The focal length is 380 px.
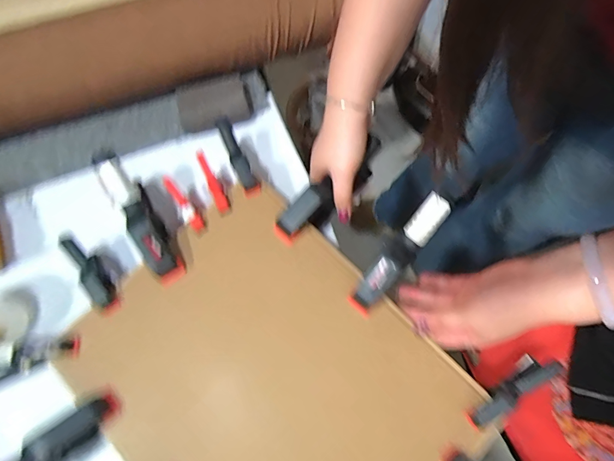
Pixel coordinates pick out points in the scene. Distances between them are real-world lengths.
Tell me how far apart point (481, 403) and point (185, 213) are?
15.64 inches

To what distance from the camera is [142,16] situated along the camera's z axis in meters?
0.52

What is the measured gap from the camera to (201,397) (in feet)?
1.48

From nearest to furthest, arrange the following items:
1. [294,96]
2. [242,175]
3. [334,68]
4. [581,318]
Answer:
1. [581,318]
2. [334,68]
3. [242,175]
4. [294,96]

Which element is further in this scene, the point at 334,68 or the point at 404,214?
the point at 404,214

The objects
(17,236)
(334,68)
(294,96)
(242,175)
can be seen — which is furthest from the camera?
(294,96)

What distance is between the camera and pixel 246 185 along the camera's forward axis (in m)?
0.49

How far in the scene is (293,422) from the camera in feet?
1.48

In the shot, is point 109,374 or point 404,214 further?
point 404,214

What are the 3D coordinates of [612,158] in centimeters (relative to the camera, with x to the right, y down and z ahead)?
(38.2, -9.1, 45.4)

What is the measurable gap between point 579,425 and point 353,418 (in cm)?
50.7

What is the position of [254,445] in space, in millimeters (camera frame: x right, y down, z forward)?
(-59, 243, 440)

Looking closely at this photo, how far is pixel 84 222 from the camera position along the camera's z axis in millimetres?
574

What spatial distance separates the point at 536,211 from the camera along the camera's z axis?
0.63m

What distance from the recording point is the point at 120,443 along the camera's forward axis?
0.41m

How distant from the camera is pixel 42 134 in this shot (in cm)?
59.2

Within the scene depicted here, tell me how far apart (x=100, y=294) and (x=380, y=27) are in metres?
0.42

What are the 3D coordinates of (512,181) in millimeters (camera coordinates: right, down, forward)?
(392, -93, 705)

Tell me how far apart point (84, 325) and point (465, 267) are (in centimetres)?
81.6

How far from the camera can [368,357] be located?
46.4 cm

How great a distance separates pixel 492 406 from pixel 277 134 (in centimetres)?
45.3

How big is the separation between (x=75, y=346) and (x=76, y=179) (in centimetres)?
25.8
